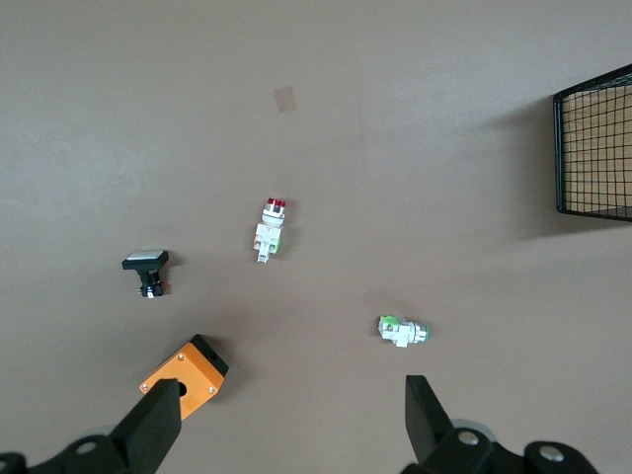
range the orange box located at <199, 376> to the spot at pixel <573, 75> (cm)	61.4
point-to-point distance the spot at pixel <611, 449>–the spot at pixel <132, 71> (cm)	86.8
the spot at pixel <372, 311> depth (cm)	53.9
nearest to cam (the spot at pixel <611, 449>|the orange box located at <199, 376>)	orange box located at <199, 376>
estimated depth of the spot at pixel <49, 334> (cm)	54.5
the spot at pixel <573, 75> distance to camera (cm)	48.7
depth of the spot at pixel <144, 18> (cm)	47.5
